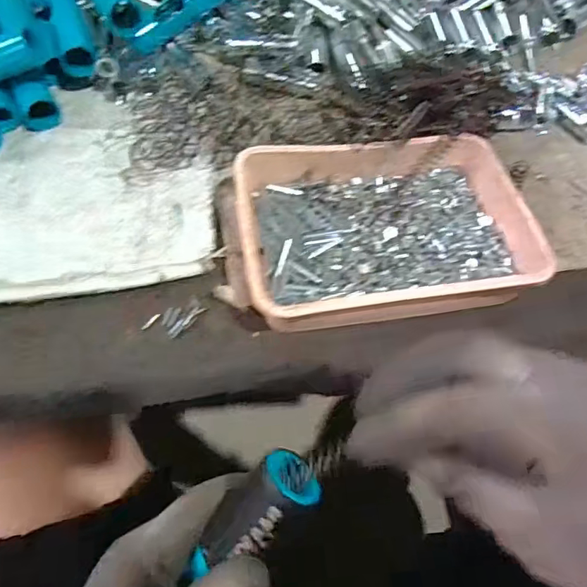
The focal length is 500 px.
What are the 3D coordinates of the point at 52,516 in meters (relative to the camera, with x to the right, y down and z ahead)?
(-0.164, 0.152, 0.344)

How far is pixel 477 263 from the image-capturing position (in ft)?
1.193

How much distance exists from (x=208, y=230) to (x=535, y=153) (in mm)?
301

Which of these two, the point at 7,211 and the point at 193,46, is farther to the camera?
the point at 193,46

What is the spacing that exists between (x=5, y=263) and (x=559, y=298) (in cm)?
47.2

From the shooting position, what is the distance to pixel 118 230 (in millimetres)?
365

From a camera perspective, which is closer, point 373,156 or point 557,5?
point 373,156

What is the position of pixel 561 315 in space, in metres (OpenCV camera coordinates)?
(0.255, 0.020, 0.483)

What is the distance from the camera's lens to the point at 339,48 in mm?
487

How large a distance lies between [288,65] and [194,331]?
27.5 cm

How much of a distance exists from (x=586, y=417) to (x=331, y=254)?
214mm

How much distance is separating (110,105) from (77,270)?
18.5 centimetres

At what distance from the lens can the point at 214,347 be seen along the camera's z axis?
33.1 centimetres

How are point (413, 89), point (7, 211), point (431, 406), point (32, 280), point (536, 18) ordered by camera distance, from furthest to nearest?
point (536, 18) → point (413, 89) → point (7, 211) → point (32, 280) → point (431, 406)

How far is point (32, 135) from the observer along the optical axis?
0.417m

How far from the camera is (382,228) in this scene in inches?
14.83

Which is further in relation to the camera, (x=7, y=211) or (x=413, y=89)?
(x=413, y=89)

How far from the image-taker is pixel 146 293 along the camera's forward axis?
341 millimetres

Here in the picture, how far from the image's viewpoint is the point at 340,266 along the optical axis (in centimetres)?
35.6

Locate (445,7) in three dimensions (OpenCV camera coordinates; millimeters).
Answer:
(166, -313, 537)

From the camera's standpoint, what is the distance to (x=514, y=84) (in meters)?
0.473

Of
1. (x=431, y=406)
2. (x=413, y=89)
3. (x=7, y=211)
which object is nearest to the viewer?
(x=431, y=406)

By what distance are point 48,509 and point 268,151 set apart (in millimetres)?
291
